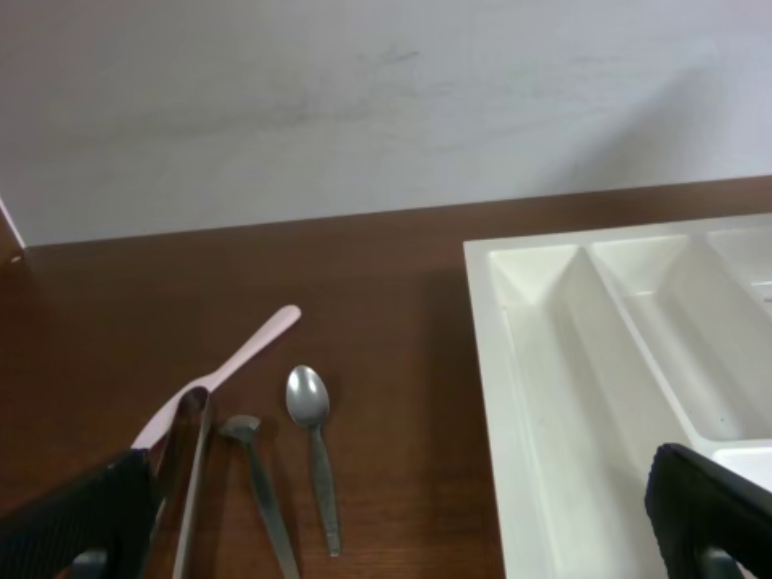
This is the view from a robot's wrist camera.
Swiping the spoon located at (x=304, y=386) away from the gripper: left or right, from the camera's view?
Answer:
left
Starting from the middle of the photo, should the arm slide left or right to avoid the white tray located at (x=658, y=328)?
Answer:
left
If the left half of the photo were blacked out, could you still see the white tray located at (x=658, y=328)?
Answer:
yes
